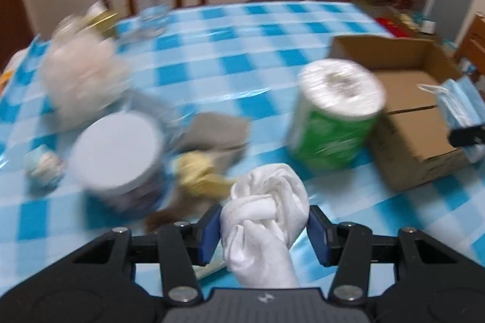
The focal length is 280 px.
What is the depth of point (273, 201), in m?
0.137
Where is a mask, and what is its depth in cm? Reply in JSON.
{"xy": [458, 106], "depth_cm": 22.1}
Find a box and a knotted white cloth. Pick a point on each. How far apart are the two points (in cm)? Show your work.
Box: at (409, 103), depth ≈ 43.3 cm
Knotted white cloth: at (265, 208), depth ≈ 13.3 cm
Offset in the image plane ≈ 26.4 cm
Depth offset = 43.3 − 13.3 = 30.0 cm
Straight-line distance = √(offset in the image plane² + depth offset²) = √(26.4² + 30.0²) = 40.0 cm
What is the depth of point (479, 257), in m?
0.274
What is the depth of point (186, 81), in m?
0.432
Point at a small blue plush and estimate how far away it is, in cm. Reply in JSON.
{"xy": [43, 165], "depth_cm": 26.0}
